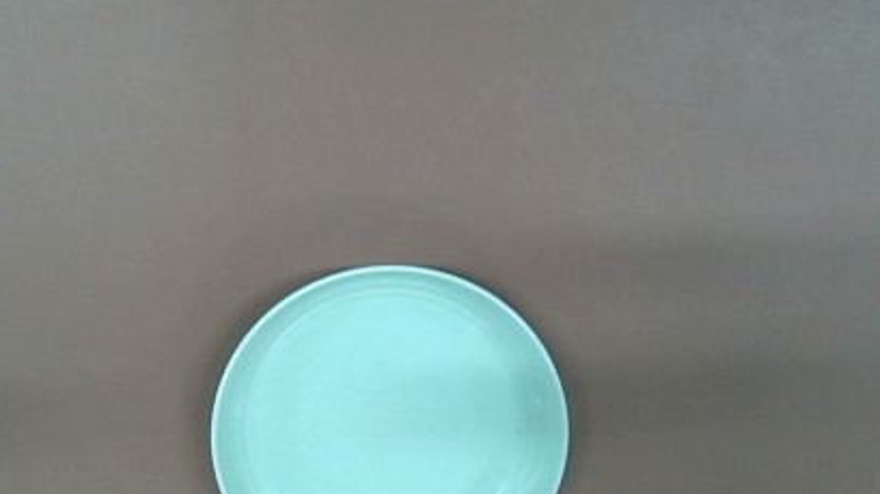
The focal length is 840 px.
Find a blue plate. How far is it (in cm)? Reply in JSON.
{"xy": [389, 428], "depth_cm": 48.3}
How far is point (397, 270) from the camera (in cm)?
44.5
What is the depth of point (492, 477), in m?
0.49
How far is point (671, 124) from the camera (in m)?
0.46
